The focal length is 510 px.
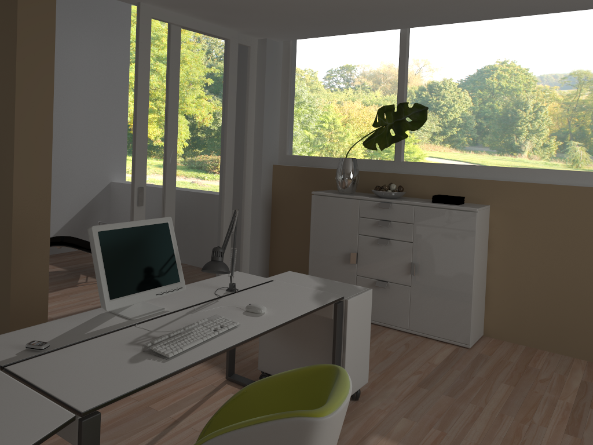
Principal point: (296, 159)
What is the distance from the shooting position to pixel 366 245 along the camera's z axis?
4.46 metres

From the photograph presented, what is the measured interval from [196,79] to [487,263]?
3.00 meters

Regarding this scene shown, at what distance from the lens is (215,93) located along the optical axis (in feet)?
16.0

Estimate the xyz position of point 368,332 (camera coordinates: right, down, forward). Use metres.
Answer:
(0.43, 1.04, 3.07)

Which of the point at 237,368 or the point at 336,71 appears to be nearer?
the point at 237,368

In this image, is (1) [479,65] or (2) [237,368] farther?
(1) [479,65]

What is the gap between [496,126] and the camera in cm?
429

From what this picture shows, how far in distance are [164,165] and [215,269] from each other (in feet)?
7.23

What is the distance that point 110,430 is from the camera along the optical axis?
2.66 meters

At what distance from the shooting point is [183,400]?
9.86 ft

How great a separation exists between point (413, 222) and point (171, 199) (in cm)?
210

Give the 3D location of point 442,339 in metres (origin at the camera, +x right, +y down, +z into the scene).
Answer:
(1.17, 1.44, 4.07)

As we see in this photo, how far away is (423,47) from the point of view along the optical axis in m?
4.66

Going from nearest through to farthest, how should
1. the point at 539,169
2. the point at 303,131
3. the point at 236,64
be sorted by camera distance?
the point at 539,169
the point at 236,64
the point at 303,131

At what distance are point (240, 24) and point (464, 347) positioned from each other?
3.37 meters

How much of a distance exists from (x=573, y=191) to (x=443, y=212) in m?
0.96

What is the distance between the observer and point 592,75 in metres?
3.89

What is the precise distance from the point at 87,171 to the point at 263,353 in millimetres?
4619

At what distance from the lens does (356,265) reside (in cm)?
451

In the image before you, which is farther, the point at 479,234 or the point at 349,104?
the point at 349,104

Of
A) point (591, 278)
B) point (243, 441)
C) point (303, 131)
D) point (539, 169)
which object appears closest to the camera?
point (243, 441)

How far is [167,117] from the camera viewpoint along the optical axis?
4413 mm

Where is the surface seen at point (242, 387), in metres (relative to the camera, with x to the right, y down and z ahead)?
(-0.34, 1.43, 3.19)
